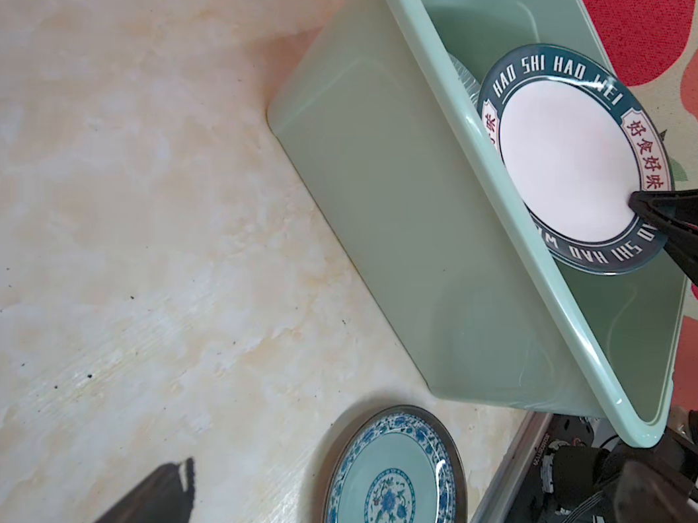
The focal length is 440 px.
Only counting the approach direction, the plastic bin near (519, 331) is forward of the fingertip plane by 18.2 centimeters.
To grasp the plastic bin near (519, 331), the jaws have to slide right.
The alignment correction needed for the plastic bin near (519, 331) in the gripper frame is 8.0 centimeters right and 10.8 centimeters down.
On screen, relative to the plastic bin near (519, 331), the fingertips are lower.
